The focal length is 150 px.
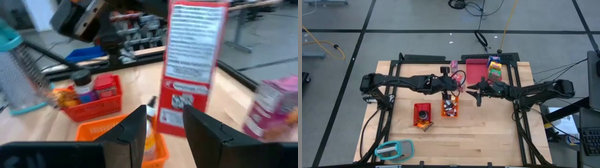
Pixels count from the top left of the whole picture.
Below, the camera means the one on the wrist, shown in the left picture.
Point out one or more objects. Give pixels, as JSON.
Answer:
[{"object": "carton", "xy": [193, 66]}]

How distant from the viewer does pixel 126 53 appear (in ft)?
2.093

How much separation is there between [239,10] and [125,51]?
104.61 inches

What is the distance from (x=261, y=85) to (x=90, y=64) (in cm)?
61.3

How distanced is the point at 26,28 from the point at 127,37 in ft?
12.476

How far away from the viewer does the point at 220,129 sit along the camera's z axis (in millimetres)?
68

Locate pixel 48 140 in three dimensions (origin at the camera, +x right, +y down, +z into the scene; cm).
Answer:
(-23.7, 12.8, 34.6)

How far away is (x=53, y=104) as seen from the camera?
321 millimetres

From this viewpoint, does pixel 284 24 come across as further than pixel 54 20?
Yes

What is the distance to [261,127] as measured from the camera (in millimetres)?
257

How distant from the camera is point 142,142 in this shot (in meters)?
0.085

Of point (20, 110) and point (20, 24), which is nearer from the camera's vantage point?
point (20, 110)

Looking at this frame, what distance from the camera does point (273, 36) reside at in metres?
3.035

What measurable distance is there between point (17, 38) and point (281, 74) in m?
2.562

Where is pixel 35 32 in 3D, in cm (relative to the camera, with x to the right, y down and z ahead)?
(-327.2, -151.1, 424.8)

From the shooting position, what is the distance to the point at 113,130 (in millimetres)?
67

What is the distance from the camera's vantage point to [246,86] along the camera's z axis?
0.434 m
